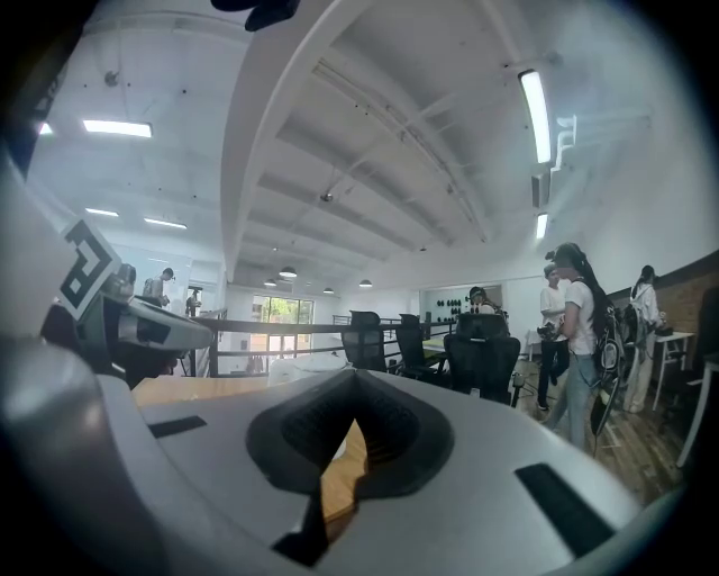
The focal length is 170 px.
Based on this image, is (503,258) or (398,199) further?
(503,258)

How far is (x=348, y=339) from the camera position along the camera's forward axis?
55.59 inches

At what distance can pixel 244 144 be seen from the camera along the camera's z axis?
808 millimetres

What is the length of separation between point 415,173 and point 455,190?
0.791 meters

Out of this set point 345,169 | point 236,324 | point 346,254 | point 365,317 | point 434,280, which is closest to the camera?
point 236,324

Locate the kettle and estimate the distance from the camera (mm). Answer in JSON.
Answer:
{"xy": [293, 365], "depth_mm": 365}

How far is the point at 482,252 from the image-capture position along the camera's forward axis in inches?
177.23

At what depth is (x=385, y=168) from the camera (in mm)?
2630

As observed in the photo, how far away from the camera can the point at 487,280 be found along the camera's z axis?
4.370 meters

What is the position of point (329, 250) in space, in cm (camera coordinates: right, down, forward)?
(-111.8, -133.9, 620.4)

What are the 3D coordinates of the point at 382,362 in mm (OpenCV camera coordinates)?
(221, 743, 1559)

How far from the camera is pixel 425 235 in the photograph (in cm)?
509.9

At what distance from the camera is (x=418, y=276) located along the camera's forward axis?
587.3 cm

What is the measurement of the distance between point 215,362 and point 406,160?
3503mm

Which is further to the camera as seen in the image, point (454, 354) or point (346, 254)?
point (346, 254)

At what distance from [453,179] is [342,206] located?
8.497 ft

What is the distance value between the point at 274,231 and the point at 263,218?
2.073 ft

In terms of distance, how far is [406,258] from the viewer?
6.223 meters
